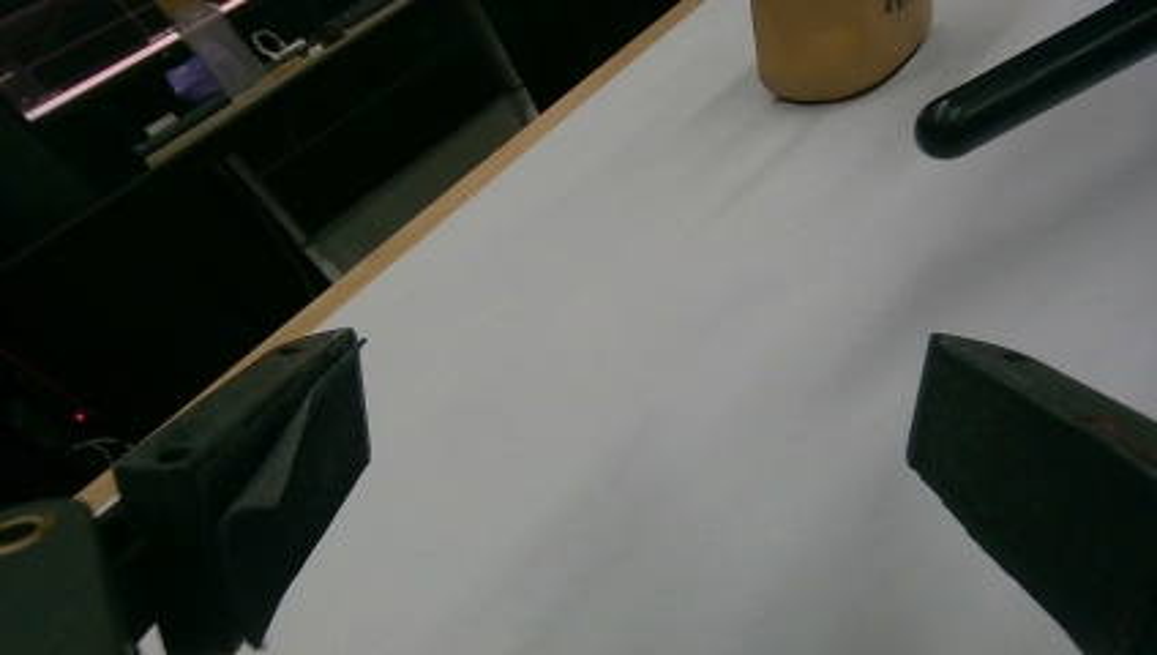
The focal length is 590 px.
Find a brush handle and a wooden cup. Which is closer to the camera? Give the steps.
Brush handle: pixel (1024, 83), depth ≈ 10.4 cm
Wooden cup: pixel (836, 45), depth ≈ 26.0 cm
Compare the depths: 10.4 < 26.0
Closer: brush handle
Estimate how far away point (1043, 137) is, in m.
0.20
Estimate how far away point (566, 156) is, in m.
0.38
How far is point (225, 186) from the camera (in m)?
1.46
